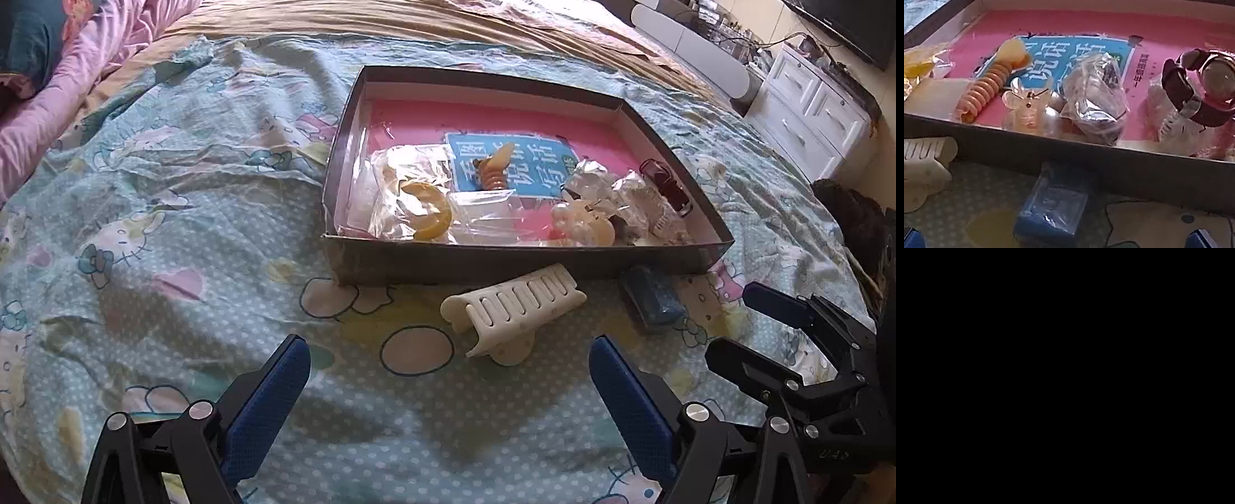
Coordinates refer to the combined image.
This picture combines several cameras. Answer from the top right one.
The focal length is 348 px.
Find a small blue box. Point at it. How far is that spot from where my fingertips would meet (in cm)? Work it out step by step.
Where the fingertips would meet: pixel (1057, 235), depth ~ 12.9 cm
Small blue box: pixel (1052, 207), depth ~ 16.2 cm
Ahead = object depth - fingertip depth = 16.2 - 12.9 = 3.3 cm
Right of the fingertips ~ -0.2 cm
Down from the fingertips ~ -0.5 cm
Total distance = sqrt(ahead**2 + right**2 + down**2) = sqrt(3.3**2 + (-0.2)**2 + (-0.5)**2) = 3.3 cm
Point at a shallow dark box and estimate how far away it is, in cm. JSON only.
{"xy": [1102, 167], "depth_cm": 17.3}
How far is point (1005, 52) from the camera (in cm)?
26.9
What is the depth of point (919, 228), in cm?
18.8
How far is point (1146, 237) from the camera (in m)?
0.167
